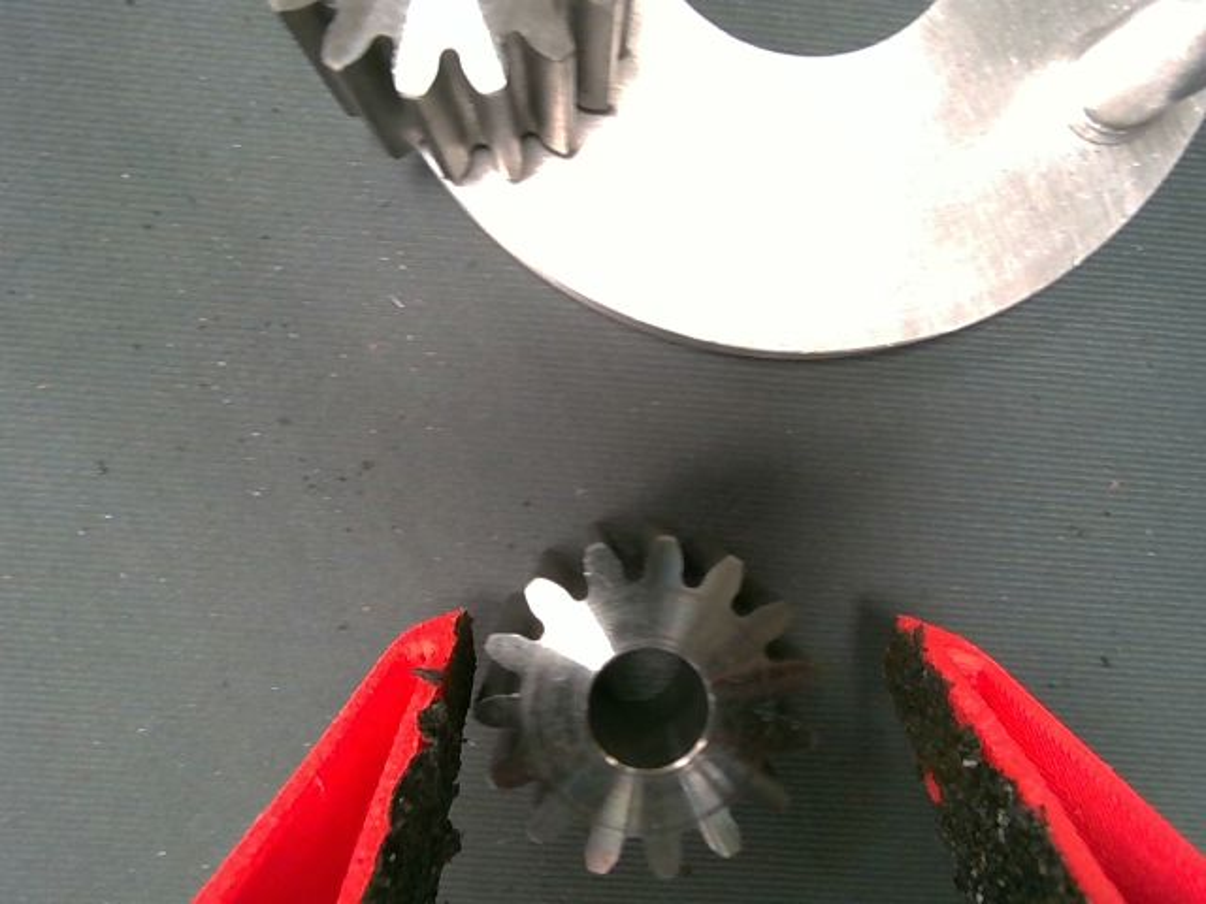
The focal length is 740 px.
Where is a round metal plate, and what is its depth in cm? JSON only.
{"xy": [848, 226], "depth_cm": 10.9}
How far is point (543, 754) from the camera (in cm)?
9.0
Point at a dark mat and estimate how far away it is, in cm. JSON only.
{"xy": [191, 377], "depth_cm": 11.2}
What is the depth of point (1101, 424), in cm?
12.0
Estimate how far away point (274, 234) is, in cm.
11.2
